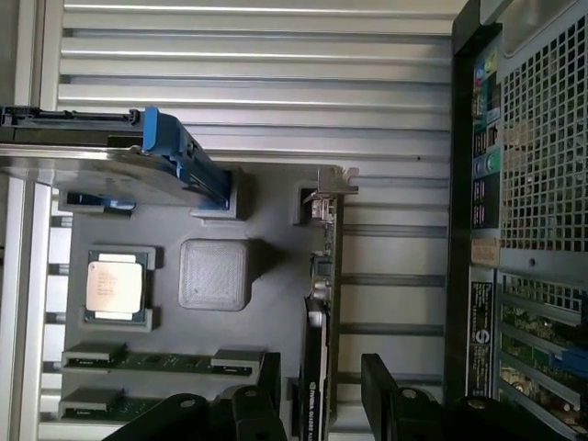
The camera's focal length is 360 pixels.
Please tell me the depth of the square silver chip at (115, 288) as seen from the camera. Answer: The camera is 27 centimeters from the square silver chip at (115, 288).
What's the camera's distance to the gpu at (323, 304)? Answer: 22 centimeters or so.
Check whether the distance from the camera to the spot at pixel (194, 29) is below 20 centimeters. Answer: No.
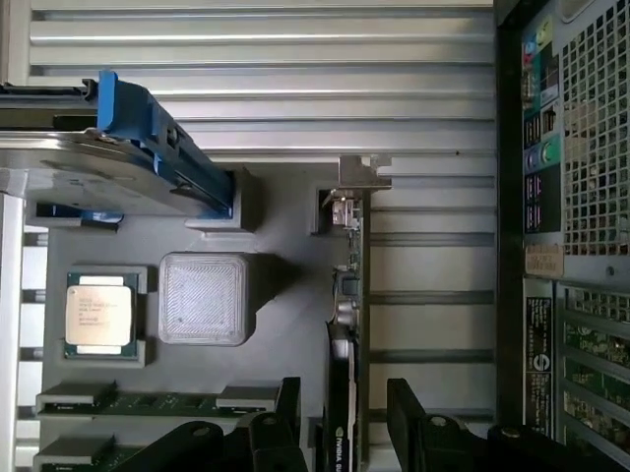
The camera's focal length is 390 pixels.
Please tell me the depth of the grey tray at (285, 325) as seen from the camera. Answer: The camera is 26 centimeters from the grey tray at (285, 325).
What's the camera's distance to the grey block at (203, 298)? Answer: 12 centimeters or so.
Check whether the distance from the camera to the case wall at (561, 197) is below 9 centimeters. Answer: No.
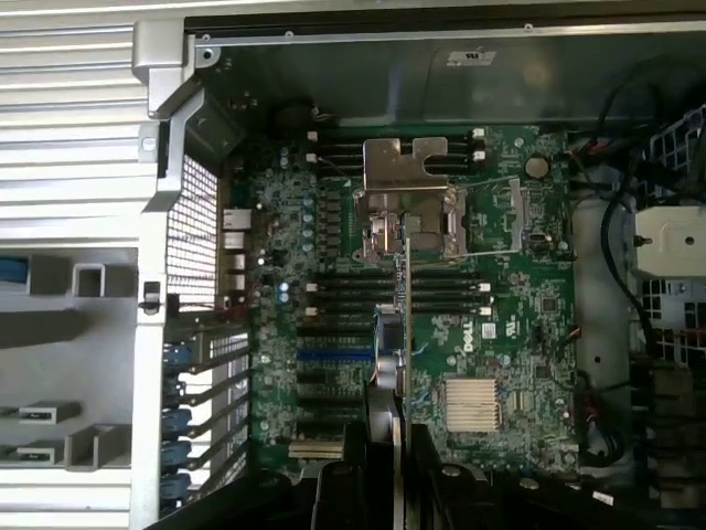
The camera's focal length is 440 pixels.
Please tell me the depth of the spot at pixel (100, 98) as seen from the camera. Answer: The camera is 44 centimeters from the spot at pixel (100, 98).
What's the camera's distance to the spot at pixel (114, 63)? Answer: 45 centimeters or so.
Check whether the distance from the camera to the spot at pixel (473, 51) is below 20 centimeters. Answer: No.
